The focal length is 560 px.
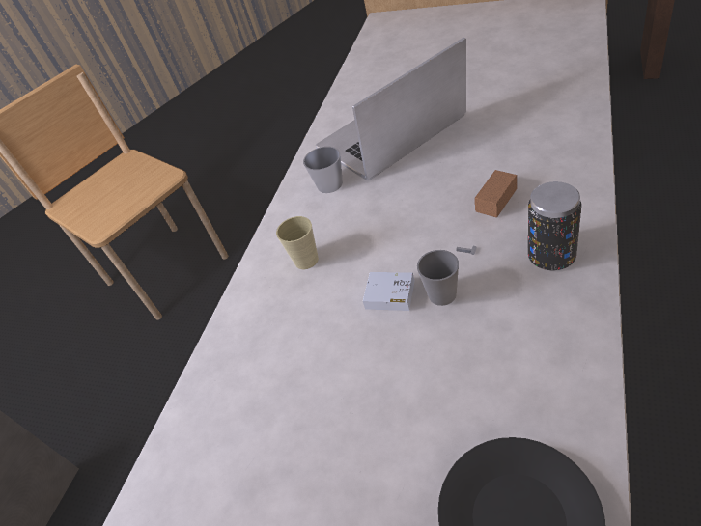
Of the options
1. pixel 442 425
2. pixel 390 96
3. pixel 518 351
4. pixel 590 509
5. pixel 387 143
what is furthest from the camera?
pixel 387 143

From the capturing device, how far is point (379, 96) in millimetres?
1205

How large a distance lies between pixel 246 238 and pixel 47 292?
3.102 feet

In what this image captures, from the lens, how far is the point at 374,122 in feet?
4.064

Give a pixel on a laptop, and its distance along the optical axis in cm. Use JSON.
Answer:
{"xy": [404, 114], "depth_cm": 128.7}

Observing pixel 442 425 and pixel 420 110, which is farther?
pixel 420 110

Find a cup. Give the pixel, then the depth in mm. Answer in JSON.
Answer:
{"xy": [301, 247], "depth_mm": 1130}

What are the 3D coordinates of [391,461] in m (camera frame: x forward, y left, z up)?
(0.865, -0.063, -0.305)

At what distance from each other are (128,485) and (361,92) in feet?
3.850

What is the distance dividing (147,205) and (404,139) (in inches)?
45.38

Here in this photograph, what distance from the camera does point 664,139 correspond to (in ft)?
7.844

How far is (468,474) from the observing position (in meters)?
0.813

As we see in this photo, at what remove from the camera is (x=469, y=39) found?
67.01 inches

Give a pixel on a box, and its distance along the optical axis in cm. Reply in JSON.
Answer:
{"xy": [389, 290], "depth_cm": 106.2}

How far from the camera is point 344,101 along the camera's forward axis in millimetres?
1612

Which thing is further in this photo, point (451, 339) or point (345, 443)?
point (451, 339)

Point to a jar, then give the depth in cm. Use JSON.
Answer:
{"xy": [553, 225], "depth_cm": 95.4}

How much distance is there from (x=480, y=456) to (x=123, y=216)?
1.666 metres

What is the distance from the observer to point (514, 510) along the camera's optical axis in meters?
0.777

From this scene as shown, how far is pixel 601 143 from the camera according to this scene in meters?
1.254

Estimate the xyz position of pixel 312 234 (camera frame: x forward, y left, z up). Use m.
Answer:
(1.138, 0.077, 0.059)
